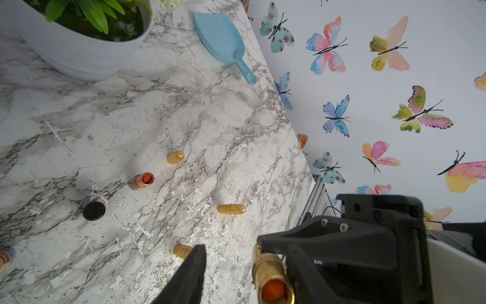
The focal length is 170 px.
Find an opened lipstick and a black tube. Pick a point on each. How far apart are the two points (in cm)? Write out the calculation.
Opened lipstick: pixel (143, 180), depth ≈ 22.1 cm
Black tube: pixel (94, 210), depth ≈ 19.4 cm
Difference across the image ≈ 4.9 cm
Depth difference = 22.1 − 19.4 = 2.7 cm
Total distance = √(difference across the image² + depth difference²) = √(4.9² + 2.7²) = 5.6 cm
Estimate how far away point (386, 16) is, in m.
0.460
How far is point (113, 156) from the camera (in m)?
0.253
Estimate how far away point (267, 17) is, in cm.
61.9
